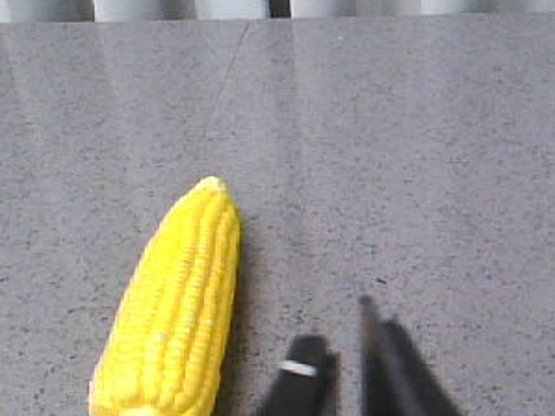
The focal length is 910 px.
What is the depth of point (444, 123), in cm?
61.0
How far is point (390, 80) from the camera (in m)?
0.67
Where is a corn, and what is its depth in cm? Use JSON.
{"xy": [153, 385], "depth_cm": 35.1}
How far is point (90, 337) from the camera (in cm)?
43.9
